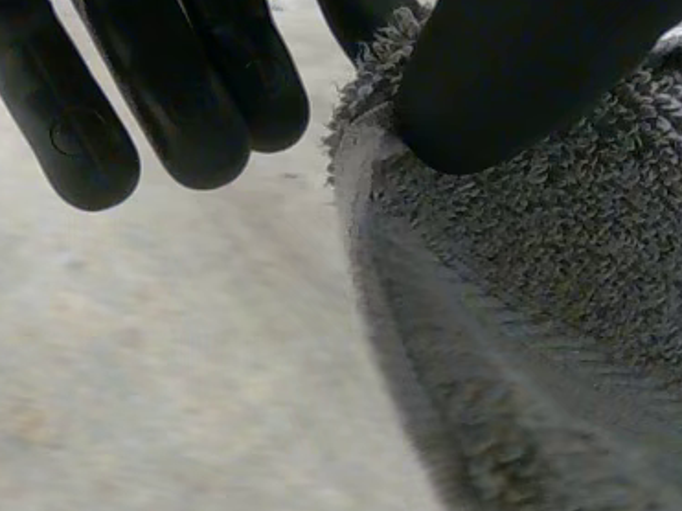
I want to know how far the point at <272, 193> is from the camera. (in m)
0.702 metres
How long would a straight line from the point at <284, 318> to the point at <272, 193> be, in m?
0.122 metres
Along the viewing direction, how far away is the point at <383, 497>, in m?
0.672 metres
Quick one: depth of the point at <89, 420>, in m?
0.632 metres
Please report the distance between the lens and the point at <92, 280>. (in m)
0.654 metres
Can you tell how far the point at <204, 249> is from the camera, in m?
0.679 metres
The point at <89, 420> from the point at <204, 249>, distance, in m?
0.183 metres
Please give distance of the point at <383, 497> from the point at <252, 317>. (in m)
0.200 metres
